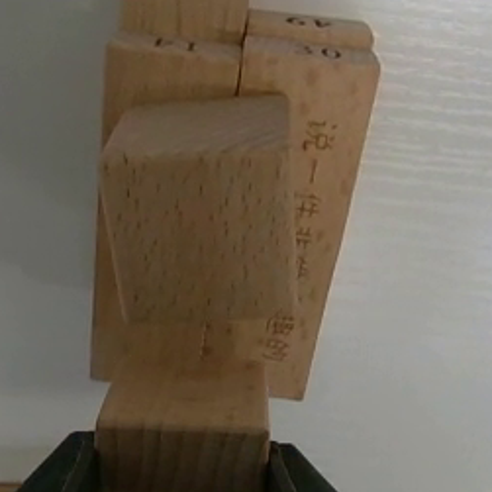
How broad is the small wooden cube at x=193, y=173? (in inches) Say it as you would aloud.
One inch.

